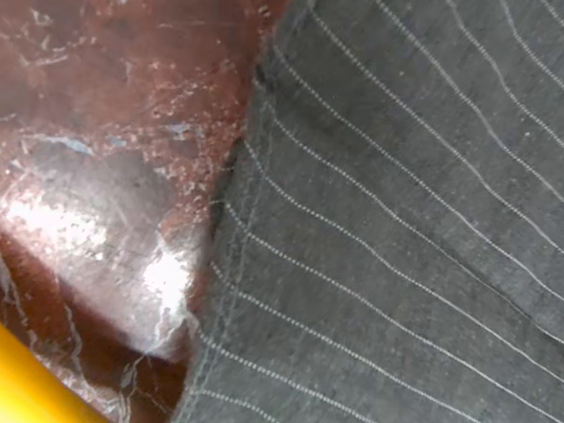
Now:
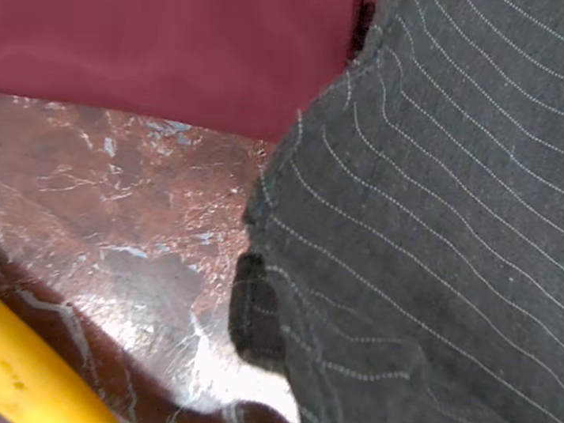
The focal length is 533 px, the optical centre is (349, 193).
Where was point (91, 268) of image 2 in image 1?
[9, 165]
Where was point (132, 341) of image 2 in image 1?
[73, 268]
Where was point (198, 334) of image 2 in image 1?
[168, 262]
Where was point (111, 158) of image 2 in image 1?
[33, 0]
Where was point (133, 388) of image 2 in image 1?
[76, 330]
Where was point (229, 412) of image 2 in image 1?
hidden
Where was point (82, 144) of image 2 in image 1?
out of view
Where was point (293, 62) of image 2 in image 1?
out of view
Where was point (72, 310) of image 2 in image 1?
out of view
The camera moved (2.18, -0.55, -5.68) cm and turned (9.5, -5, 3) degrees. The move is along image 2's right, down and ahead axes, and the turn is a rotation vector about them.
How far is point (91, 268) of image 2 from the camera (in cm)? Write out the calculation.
Same point in image 1: (9, 165)
Lens distortion: small
With the camera's turn undone = (9, 165) rotated by (-9.5, 5, -3) degrees = (70, 269)
Parallax in x = 70 − 91 = -21 px
Pixels from centre = 70 − 349 = -279 px
Depth = (focal length × move right − pixels from centre × move ahead) ÷ parallax = (533 × 2.18 − (-279) × (-5.68)) ÷ (-21) = (1161.94 − 1584.72) ÷ (-21) = -422.78 ÷ (-21) = 20.1 cm
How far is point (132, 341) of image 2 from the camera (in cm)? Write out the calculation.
Same point in image 1: (73, 268)
Lens distortion: small, but non-square pixels can throw off triangulation
Depth ≈ 20.6 cm
